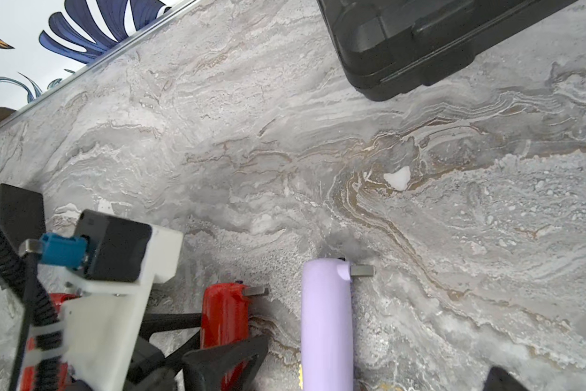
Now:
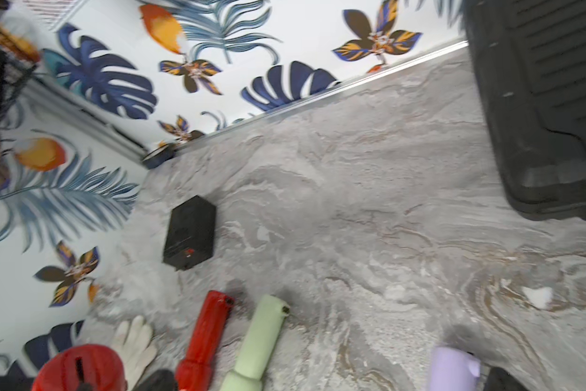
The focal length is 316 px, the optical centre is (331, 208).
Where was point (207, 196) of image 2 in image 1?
[26, 184]
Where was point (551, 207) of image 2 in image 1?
[391, 74]
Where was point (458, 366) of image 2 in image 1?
[327, 276]
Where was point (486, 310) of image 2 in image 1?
[353, 211]
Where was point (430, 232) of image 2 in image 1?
[288, 146]
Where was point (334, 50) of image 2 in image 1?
out of view
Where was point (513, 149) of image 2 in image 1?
[338, 12]
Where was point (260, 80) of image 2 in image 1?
[59, 18]
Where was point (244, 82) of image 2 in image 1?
[37, 24]
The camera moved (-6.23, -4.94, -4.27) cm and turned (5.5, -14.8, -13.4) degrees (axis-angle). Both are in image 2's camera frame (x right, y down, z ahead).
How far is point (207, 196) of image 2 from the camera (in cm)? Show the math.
Same point in image 1: (26, 184)
Lens distortion: small
Without the rotation = (26, 184) rotated by (-5.5, 14.8, 13.4) degrees = (164, 167)
Disparity in x = 164 - 207 = -43 px
Pixels from centre = 164 - 331 = -167 px
Depth = (focal length * move right - pixels from centre * move ahead) / disparity = (316 * (-6.23) - (-167) * (-4.27)) / (-43) = (-1968.68 - 713.09) / (-43) = -2681.77 / (-43) = 62.4 cm
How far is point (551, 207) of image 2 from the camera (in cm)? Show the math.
Same point in image 1: (391, 74)
Lens distortion: small, but non-square pixels can throw off triangulation
Depth: about 25.7 cm
